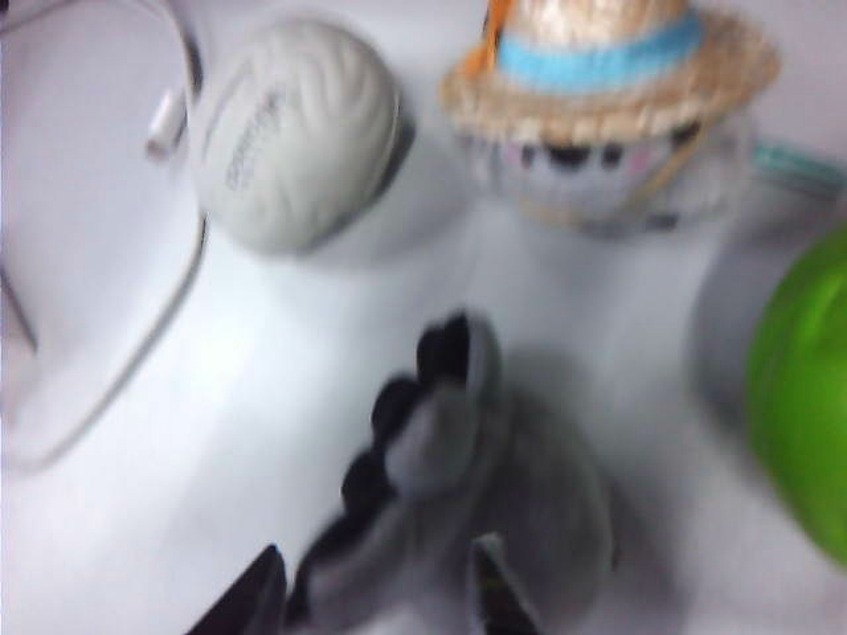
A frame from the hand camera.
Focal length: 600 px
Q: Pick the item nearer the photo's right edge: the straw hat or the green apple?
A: The green apple.
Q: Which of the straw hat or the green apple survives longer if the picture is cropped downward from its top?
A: The green apple.
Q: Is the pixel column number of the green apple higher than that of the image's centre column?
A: Yes.
